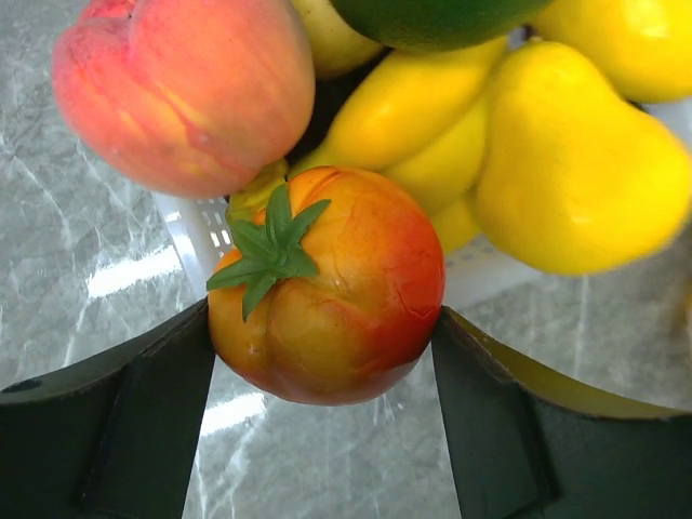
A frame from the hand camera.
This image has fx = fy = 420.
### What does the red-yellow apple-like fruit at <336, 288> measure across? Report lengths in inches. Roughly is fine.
Around 2 in.

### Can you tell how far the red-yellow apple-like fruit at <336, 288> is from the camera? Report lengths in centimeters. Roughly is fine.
Around 12 cm.

